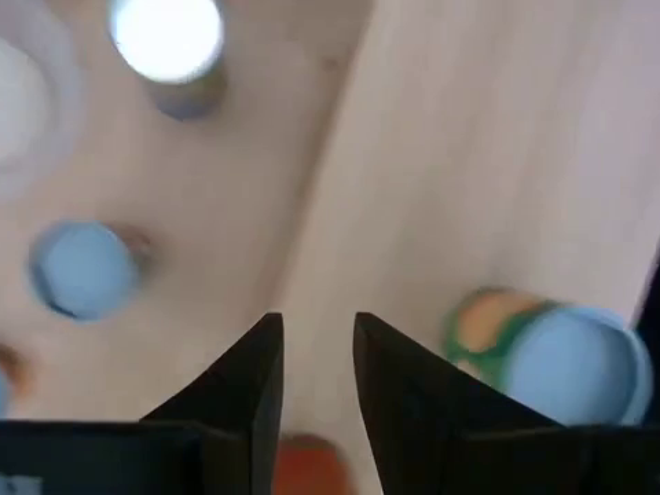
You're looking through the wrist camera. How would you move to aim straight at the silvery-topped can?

Left 7.4 centimeters and up 8.9 centimeters.

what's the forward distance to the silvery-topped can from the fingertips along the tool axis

About 19.7 centimeters.

